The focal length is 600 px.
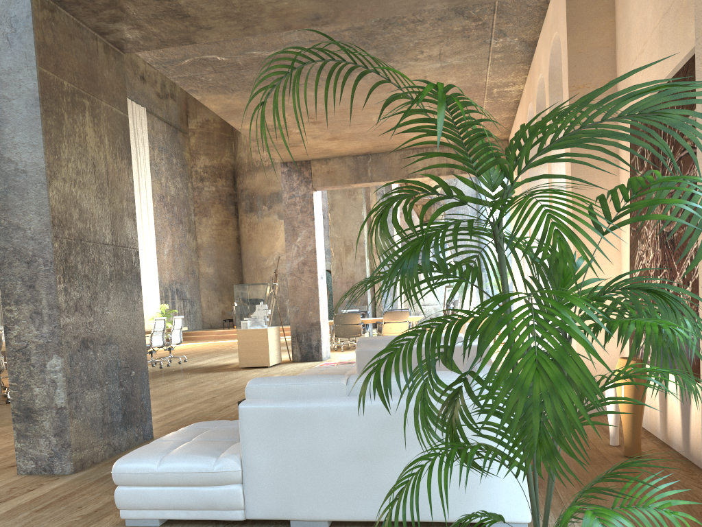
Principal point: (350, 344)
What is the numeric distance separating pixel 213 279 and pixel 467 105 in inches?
1033

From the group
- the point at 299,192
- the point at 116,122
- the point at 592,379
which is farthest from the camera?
the point at 299,192

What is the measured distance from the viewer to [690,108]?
331cm

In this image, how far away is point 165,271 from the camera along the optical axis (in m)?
23.5

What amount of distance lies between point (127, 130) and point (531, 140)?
4.34 meters

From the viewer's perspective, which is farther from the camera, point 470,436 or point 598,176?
point 598,176

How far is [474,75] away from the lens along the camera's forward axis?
299 inches

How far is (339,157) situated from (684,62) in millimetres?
8356

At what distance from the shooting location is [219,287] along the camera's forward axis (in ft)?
88.2

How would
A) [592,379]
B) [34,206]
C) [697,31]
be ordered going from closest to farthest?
[592,379]
[697,31]
[34,206]

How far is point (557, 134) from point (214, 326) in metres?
26.0

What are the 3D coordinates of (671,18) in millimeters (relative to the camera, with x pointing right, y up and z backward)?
(1962, 1995, -3688)

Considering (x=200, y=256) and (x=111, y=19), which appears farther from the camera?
(x=200, y=256)

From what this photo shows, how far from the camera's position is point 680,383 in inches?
74.7

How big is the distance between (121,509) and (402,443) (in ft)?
4.87

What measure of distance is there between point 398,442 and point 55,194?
3.00 meters

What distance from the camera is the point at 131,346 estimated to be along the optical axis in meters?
4.99

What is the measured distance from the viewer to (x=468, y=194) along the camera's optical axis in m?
17.2

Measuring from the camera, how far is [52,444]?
4190 millimetres

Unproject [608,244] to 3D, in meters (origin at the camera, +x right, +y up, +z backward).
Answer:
(2.17, 0.84, -5.07)

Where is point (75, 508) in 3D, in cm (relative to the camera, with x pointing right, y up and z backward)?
(-157, -93, -342)

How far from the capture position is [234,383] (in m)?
8.85

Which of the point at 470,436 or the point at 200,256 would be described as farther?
the point at 200,256
